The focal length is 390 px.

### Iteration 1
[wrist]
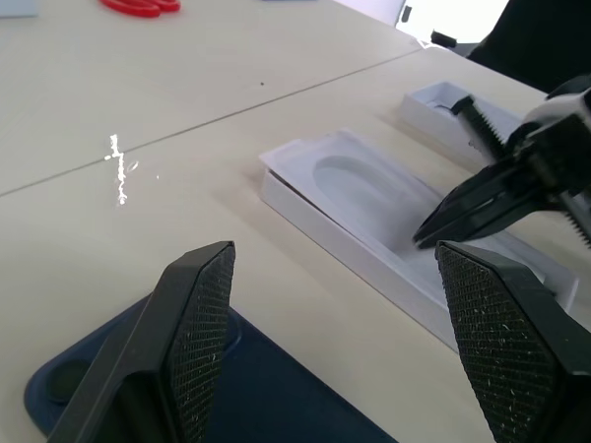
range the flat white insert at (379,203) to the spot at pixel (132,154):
16.1 cm.
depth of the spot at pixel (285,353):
15.8 cm.
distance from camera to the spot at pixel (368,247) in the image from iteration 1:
20.6 cm.

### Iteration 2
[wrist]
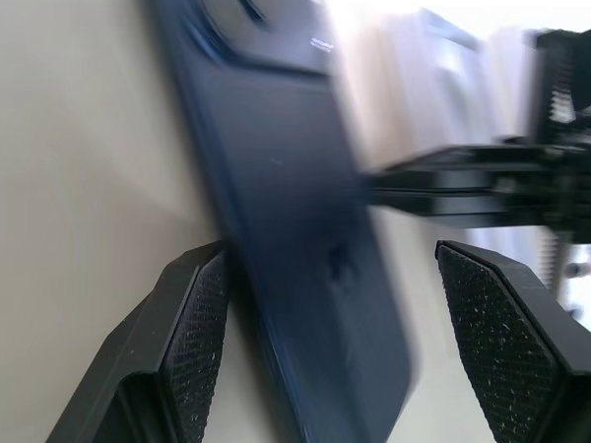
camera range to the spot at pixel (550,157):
14.4 cm.

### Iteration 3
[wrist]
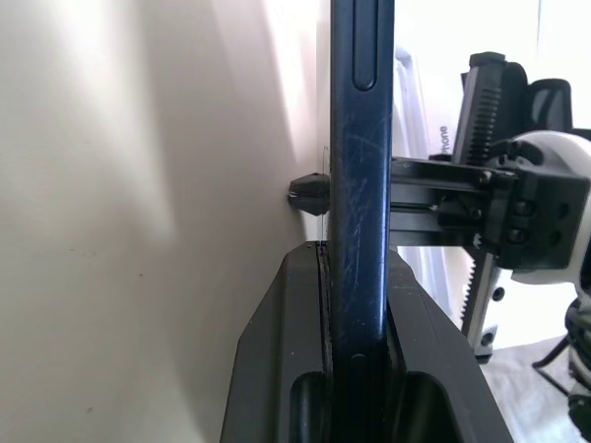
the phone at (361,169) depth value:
6.1 cm.
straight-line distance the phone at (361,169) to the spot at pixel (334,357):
3.0 cm.
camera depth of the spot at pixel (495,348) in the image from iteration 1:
7.2 cm.
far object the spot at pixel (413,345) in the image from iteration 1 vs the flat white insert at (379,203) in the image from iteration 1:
The flat white insert at (379,203) in the image from iteration 1.
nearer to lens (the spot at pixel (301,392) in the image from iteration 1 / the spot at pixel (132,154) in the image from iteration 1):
The spot at pixel (301,392) in the image from iteration 1.
